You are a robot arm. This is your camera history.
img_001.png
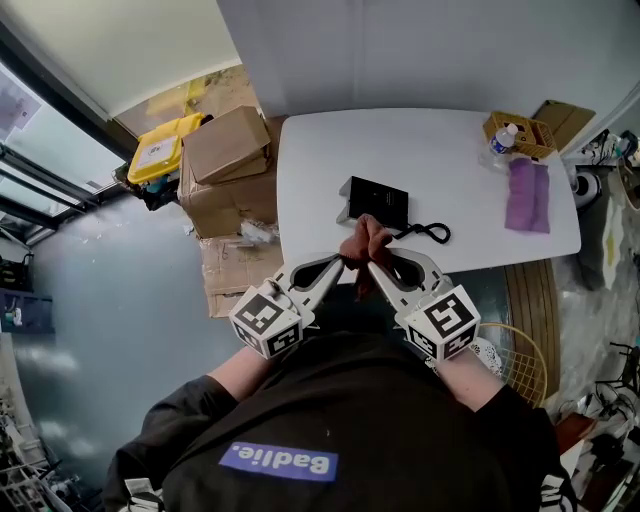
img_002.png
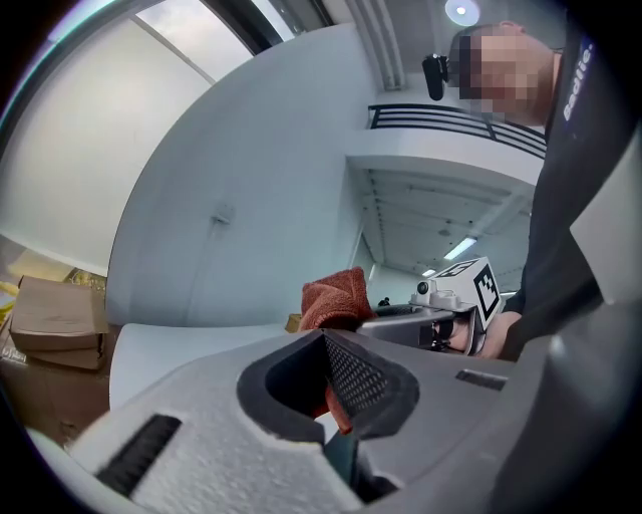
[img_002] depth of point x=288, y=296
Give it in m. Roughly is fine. 1.1 m
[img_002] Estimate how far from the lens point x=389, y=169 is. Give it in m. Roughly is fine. 1.3 m
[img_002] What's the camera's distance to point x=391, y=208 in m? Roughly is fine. 2.3 m
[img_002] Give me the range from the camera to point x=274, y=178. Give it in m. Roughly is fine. 0.8 m
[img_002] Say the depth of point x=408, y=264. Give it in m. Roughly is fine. 4.2 m
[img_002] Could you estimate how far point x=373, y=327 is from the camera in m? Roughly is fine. 0.1 m
